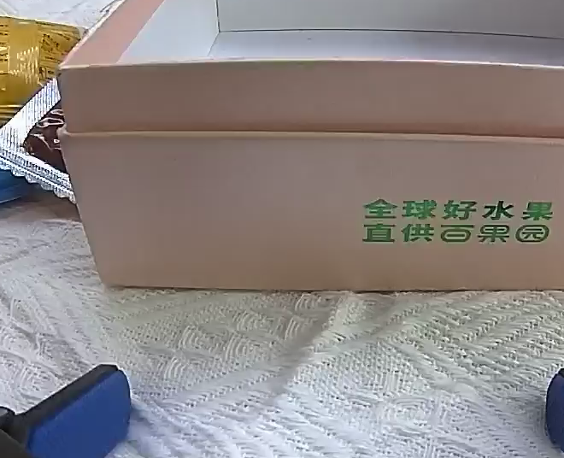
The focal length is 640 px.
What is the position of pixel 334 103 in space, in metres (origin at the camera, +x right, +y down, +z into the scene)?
(0.011, -0.027, 0.138)

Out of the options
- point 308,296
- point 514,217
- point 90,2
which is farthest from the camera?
point 90,2

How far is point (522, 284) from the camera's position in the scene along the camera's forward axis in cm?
16.5

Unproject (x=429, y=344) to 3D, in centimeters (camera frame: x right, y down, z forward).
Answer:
(3.7, 2.9, 15.6)

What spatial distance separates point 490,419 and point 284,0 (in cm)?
24.2

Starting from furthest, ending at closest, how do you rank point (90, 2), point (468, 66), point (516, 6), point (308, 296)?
point (90, 2)
point (516, 6)
point (308, 296)
point (468, 66)

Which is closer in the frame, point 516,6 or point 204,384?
point 204,384

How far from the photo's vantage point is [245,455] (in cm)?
13.5

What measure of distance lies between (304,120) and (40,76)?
0.481ft

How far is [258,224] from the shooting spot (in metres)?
0.159

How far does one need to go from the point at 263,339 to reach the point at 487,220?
6.4 centimetres

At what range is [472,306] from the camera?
0.164 metres

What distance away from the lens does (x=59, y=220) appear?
206mm

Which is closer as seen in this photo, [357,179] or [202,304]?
[357,179]

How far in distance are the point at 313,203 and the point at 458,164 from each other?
0.036m

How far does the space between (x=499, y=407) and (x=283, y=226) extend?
0.069 m

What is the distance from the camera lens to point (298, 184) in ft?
0.492

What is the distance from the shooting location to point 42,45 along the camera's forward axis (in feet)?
0.825

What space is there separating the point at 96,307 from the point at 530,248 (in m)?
0.119

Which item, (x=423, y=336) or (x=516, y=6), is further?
(x=516, y=6)

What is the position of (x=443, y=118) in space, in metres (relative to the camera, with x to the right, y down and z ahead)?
(0.036, -0.025, 0.137)

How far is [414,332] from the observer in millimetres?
159

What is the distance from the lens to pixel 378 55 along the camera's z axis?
29.4 centimetres
